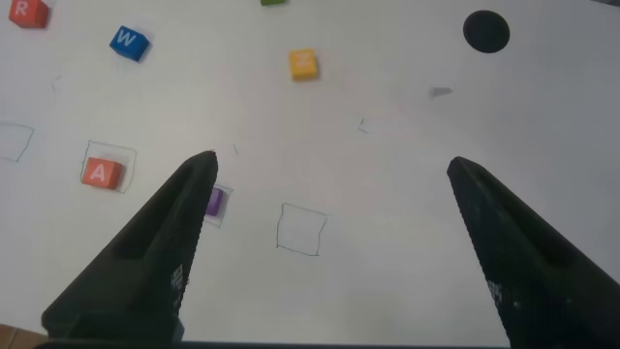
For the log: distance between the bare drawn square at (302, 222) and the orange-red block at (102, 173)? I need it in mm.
222 mm.
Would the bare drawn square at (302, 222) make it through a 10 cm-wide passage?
Yes.
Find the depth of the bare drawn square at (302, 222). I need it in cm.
34.8 cm.
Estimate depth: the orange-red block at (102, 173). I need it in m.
0.335 m.
